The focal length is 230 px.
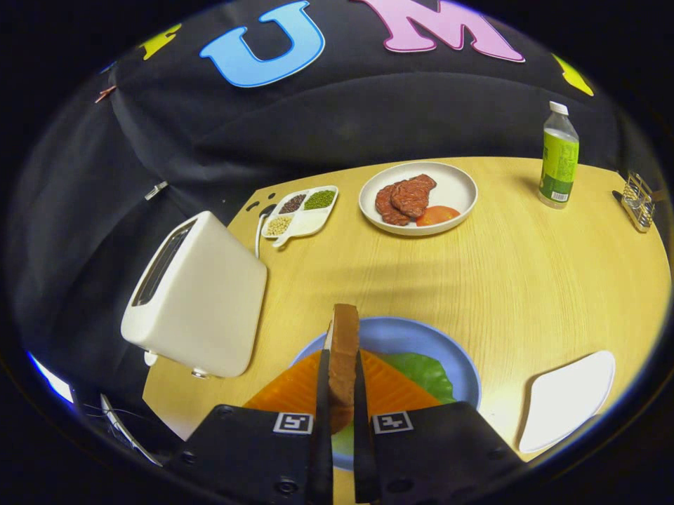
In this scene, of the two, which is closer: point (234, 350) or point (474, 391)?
point (474, 391)

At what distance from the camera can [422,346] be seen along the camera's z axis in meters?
0.202

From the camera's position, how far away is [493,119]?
1.156ft

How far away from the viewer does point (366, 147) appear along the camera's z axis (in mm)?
531

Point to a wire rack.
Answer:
(637, 203)

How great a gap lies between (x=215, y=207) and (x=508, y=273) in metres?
0.948

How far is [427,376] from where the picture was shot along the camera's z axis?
16.9 cm

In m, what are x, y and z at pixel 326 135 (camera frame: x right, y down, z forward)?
(-0.028, -0.349, 0.524)

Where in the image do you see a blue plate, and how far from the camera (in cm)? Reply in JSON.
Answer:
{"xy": [443, 343], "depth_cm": 18.8}

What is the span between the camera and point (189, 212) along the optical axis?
30.60 inches

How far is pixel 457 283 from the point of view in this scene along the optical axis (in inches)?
9.88

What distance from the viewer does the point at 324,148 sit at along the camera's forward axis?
56.2 cm

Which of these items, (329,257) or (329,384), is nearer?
(329,384)

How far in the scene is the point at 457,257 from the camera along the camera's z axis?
0.910 feet

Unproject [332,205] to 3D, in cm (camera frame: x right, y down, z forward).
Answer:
(-0.9, -10.4, 44.0)

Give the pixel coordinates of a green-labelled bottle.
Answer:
(559, 158)

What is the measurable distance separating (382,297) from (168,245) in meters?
0.332

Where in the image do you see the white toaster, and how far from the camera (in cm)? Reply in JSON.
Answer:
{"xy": [197, 294], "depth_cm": 22.4}

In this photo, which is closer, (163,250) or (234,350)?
(234,350)

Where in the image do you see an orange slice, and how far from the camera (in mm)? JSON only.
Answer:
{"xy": [390, 390], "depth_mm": 88}

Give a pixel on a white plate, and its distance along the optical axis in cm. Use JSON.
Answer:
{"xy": [457, 183], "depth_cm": 36.9}

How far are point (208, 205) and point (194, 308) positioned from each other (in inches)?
29.31

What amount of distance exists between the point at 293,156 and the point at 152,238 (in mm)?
602
